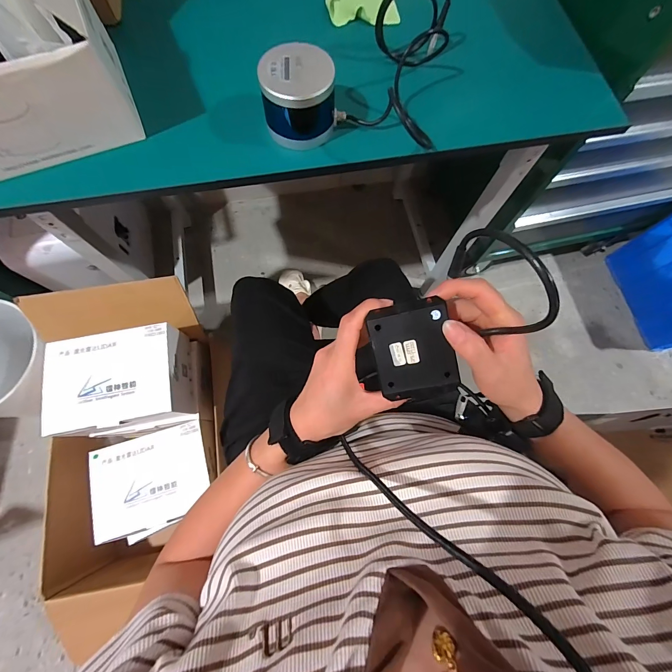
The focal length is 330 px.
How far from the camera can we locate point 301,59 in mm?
425

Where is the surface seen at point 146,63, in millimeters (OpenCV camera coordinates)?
(-332, -477, 576)

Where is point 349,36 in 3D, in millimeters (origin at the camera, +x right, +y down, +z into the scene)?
(22, -509, 558)

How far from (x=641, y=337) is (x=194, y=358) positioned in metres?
1.558

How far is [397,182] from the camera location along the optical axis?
1.295 meters

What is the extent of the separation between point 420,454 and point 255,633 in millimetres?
158

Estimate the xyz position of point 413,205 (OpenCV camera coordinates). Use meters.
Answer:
(0.287, -0.484, 1.214)

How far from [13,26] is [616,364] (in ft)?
5.428

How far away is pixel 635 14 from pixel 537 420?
675 millimetres

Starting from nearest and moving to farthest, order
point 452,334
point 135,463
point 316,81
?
point 452,334 → point 316,81 → point 135,463

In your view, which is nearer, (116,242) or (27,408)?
(27,408)

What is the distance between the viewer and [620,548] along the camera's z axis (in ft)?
0.632

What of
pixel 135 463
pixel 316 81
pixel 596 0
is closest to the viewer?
pixel 316 81

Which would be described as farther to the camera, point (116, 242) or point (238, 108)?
point (116, 242)

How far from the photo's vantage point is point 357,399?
299 mm

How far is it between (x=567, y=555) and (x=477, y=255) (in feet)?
3.563

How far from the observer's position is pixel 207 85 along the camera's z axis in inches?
20.07

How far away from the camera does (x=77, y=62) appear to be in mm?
371

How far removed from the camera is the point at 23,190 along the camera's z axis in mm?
478

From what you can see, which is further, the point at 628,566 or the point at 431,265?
the point at 431,265

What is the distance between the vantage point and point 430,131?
688 mm

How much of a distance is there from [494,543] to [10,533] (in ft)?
4.551

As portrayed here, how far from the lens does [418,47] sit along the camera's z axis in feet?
1.734
